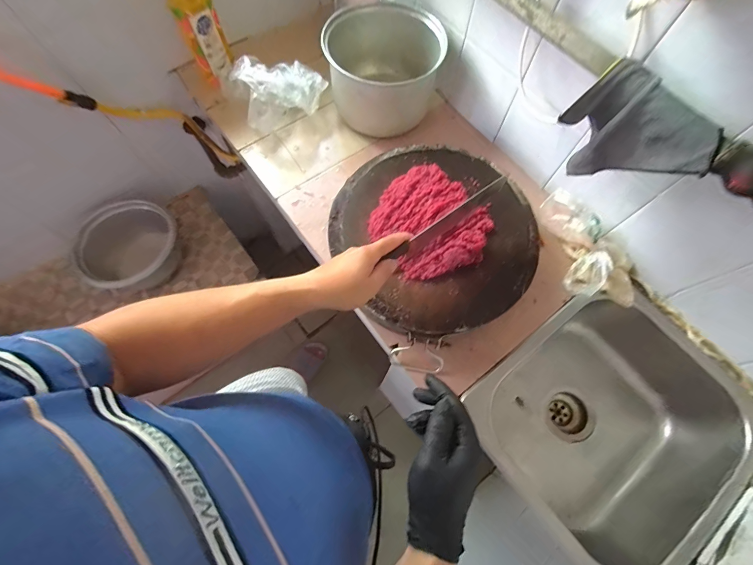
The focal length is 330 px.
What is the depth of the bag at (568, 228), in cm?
61.4
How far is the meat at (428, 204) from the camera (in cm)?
59.1
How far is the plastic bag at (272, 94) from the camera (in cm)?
69.2
